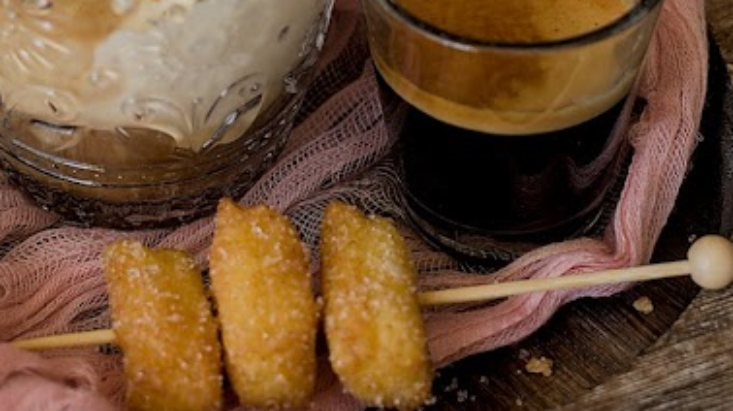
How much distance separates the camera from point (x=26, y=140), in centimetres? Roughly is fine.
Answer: Around 57 cm.
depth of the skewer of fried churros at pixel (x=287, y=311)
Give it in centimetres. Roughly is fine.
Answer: Around 53 cm.
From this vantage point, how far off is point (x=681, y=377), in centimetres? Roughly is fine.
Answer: Around 53 cm.
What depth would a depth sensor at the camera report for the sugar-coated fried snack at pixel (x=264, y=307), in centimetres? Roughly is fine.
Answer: Around 53 cm.
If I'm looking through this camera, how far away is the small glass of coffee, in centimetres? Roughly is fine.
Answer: Around 57 cm.
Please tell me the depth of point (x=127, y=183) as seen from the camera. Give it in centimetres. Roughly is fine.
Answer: Around 57 cm.
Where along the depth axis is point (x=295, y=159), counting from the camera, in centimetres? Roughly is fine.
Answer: Around 60 cm.
